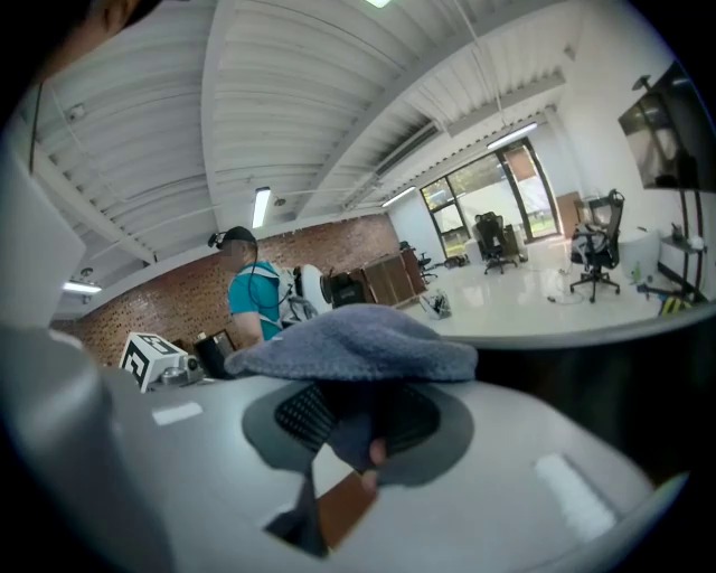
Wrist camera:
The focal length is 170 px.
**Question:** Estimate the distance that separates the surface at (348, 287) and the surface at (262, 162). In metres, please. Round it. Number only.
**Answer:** 1.9

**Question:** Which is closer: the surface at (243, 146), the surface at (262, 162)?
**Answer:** surface at (243, 146)

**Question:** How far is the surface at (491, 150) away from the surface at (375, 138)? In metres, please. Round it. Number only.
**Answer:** 3.3

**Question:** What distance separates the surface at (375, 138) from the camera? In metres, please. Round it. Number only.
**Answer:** 2.1

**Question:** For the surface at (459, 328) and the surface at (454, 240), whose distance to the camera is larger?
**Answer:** surface at (454, 240)

